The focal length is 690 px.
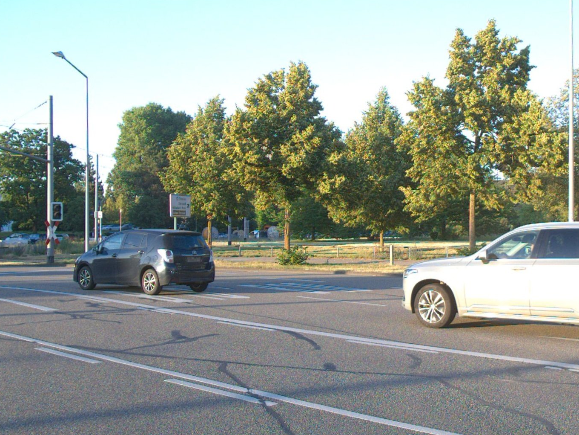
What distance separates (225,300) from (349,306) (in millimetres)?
3182

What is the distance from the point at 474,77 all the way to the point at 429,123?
4786 mm

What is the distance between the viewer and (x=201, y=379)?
740 centimetres

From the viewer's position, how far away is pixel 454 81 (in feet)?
83.0

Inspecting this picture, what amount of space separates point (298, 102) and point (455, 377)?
2620 cm

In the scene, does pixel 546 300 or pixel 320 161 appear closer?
pixel 546 300

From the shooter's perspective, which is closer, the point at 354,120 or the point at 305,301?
the point at 305,301

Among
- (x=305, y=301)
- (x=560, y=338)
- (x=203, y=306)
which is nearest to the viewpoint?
(x=560, y=338)

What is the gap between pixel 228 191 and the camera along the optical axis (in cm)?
4712

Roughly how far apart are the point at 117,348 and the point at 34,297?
877cm

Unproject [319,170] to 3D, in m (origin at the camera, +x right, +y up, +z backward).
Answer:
(1.45, 2.11, -32.38)

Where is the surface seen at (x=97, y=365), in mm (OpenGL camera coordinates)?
(-2222, -1628, -8140)

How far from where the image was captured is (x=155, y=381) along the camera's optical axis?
23.6ft

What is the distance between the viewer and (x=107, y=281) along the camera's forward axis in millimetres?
18830

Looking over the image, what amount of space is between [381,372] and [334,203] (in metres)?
26.9

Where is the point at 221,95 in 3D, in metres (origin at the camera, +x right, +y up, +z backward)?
(-4.53, 7.75, -46.54)

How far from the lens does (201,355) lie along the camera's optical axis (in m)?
8.83

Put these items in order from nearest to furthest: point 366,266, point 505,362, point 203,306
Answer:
1. point 505,362
2. point 203,306
3. point 366,266

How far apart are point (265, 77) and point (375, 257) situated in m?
11.1

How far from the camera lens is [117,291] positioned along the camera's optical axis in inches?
747

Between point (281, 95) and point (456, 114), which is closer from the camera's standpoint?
point (456, 114)

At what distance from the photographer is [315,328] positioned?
11.3m

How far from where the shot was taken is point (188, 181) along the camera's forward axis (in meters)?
47.9
